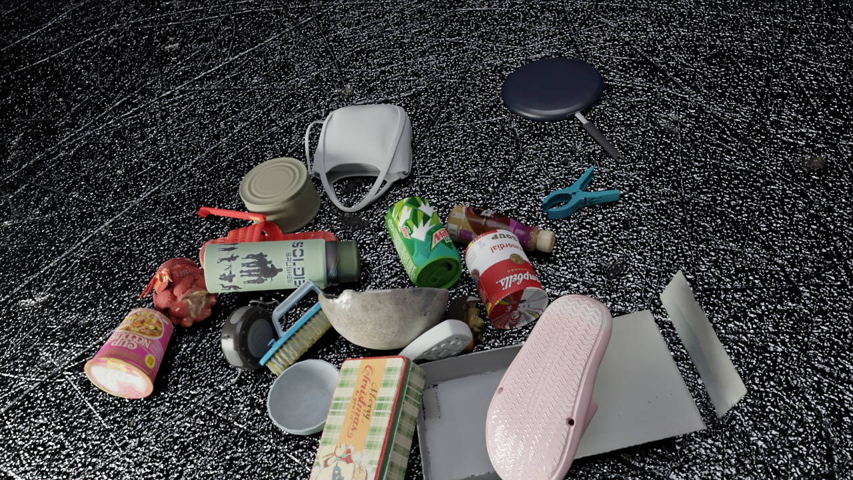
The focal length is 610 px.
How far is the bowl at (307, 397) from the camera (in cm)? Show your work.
Edge pixels: (306, 359), (306, 435)
Actual size parallel to the image plane ~ 10.2 cm
Apparent size = 435 - 359 = 76 px
Depth = focal length * actual size / apparent size = 610 * 10.2 / 76 = 81.9 cm
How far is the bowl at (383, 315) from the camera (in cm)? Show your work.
Edge pixels: (318, 300), (449, 297)
Actual size parallel to the image plane ~ 17.9 cm
Apparent size = sqrt((449 - 318)**2 + (300 - 297)**2) = 131 px
Depth = focal length * actual size / apparent size = 610 * 17.9 / 131 = 83.4 cm
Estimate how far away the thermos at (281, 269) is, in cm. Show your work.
Edge pixels: (203, 270), (360, 262)
Actual size parallel to the image plane ~ 24.5 cm
Apparent size = sqrt((360 - 203)**2 + (270 - 262)**2) = 157 px
Depth = focal length * actual size / apparent size = 610 * 24.5 / 157 = 95.2 cm
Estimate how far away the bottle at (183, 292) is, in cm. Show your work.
Edge pixels: (156, 271), (211, 314)
Actual size parallel to the image plane ~ 11.0 cm
Apparent size = sqrt((211 - 156)**2 + (314 - 271)**2) = 70 px
Depth = focal length * actual size / apparent size = 610 * 11.0 / 70 = 95.9 cm
